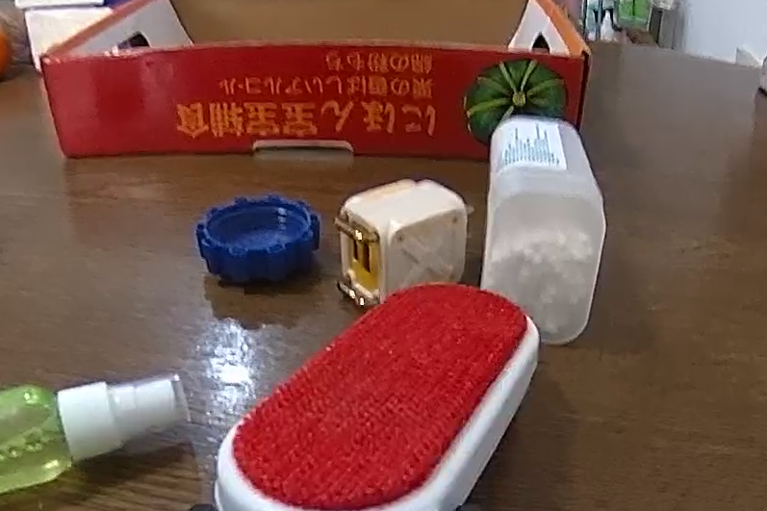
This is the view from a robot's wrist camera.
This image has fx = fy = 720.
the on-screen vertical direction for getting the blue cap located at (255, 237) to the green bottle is down
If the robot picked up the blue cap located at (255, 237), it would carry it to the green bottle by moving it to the left in the frame.
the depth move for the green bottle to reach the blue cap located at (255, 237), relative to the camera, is farther
